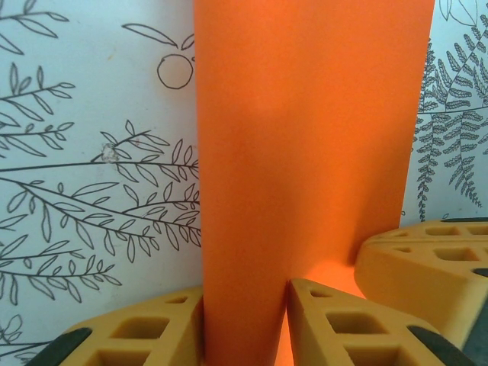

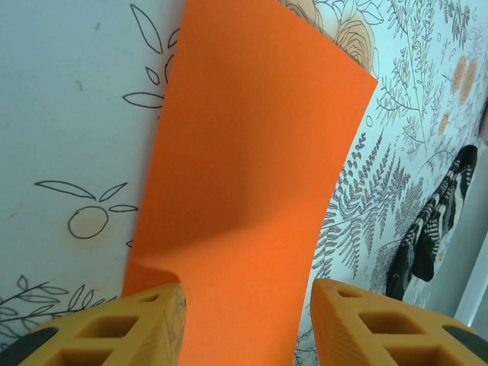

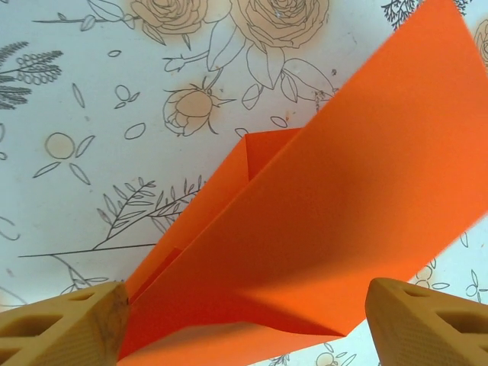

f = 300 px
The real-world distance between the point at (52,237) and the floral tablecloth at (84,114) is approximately 4.6 cm.
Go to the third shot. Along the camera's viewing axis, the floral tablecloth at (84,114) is 10.5 cm out.
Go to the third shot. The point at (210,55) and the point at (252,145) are 3.7 cm apart.
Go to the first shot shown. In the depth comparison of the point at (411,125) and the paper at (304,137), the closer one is the paper at (304,137).
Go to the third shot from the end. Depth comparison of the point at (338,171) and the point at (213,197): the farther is the point at (338,171).
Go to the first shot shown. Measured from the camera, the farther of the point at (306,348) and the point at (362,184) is the point at (362,184).
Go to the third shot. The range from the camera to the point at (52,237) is 10.7 cm.
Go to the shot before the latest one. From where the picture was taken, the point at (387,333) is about 7.2 cm away.
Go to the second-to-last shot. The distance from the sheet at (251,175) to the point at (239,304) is 5.3 cm.
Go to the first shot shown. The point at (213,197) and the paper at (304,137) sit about 3.0 cm from each other.
